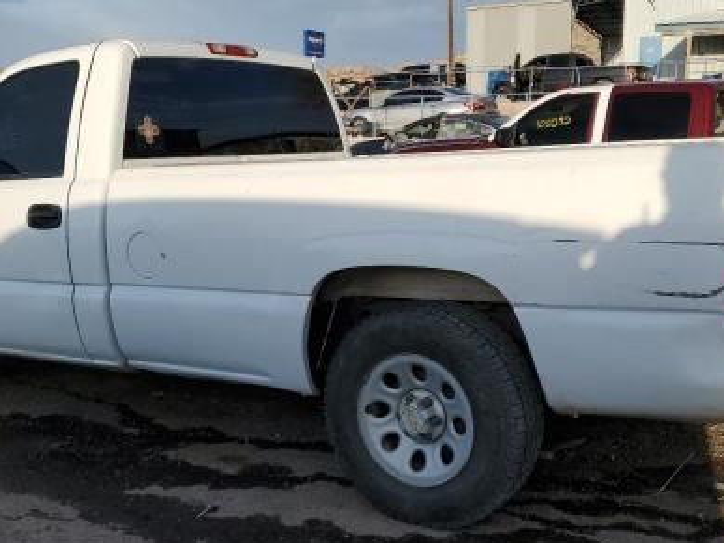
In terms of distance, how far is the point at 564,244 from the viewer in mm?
3349

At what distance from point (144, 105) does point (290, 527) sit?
214 centimetres

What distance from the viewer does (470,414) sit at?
3709 mm

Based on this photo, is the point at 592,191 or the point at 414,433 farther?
the point at 414,433

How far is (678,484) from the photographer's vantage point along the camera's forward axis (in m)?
4.38

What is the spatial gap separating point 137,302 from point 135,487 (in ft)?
2.84

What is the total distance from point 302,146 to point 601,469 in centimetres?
239

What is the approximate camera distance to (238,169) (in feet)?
13.5

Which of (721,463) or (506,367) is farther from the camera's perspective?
(721,463)

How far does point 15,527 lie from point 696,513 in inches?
112

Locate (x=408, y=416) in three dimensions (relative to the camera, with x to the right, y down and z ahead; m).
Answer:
(0.19, 0.58, 3.89)

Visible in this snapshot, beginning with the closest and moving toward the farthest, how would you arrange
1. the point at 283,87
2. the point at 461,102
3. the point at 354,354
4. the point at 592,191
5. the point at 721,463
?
1. the point at 592,191
2. the point at 354,354
3. the point at 721,463
4. the point at 283,87
5. the point at 461,102

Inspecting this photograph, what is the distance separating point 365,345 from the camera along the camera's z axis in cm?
387

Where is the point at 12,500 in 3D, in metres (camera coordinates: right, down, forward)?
(-1.57, 1.03, 4.35)

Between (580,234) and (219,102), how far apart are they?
8.08ft

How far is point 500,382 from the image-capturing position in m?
3.59

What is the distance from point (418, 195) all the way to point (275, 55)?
7.77 ft

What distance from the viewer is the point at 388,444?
3.99 meters

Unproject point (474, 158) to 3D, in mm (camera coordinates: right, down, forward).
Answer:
(409, -412, 3577)

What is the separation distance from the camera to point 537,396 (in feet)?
12.1

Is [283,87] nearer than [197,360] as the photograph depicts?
No

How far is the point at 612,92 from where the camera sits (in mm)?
8964

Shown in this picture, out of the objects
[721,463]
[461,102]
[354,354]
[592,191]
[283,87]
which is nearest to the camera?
[592,191]
